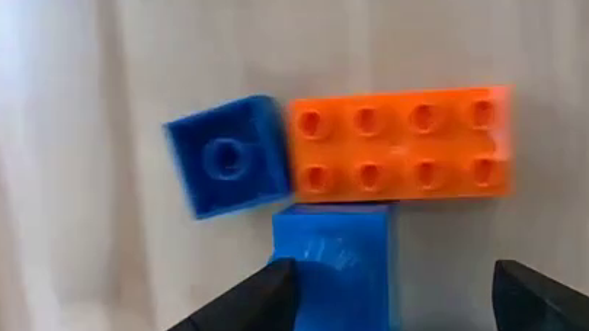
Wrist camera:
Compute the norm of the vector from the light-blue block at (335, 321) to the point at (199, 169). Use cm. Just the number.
6.2
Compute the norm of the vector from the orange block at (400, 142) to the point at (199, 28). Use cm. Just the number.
8.0
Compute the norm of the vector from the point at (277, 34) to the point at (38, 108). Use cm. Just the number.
9.3
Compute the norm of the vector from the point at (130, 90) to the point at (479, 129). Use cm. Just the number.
11.9
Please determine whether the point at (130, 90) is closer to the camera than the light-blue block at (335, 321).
no
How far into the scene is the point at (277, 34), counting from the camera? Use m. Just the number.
0.156
